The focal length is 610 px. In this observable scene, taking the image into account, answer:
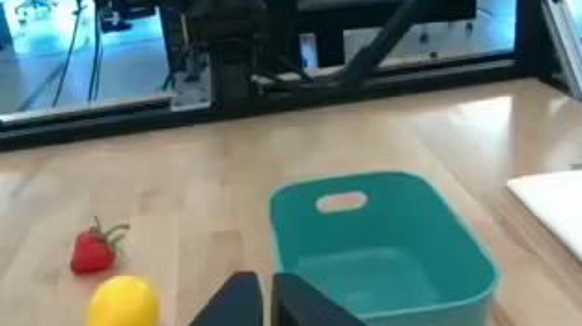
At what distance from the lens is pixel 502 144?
594 millimetres

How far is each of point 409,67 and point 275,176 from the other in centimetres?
32.1

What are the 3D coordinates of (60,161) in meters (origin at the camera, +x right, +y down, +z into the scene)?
(-0.268, -0.002, 0.675)

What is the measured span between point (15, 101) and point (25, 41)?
3.176ft

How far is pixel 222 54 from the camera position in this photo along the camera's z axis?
0.728 meters

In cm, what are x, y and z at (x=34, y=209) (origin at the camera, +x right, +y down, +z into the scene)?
(-24.8, 4.5, 55.5)

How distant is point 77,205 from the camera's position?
55.5 cm

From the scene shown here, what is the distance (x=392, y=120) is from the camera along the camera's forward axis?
2.241ft

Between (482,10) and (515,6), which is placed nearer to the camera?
(515,6)

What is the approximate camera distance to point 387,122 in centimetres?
68.5

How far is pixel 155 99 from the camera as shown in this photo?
801 millimetres

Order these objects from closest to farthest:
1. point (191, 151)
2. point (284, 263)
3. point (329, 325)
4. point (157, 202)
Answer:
point (329, 325)
point (284, 263)
point (157, 202)
point (191, 151)

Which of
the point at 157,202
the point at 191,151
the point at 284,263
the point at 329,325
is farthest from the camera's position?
the point at 191,151

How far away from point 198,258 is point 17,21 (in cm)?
468.7

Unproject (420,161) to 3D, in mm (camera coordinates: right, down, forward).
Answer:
(117, -1, 580)

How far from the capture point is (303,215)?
418mm

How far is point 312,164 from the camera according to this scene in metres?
0.594

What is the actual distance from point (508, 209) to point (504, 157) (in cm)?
10.0

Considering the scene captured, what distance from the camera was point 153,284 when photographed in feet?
1.381

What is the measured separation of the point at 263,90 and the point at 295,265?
398 millimetres

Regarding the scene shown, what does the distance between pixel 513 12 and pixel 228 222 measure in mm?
485

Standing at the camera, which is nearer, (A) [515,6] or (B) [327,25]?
(A) [515,6]

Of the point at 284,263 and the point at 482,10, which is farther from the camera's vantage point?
the point at 482,10
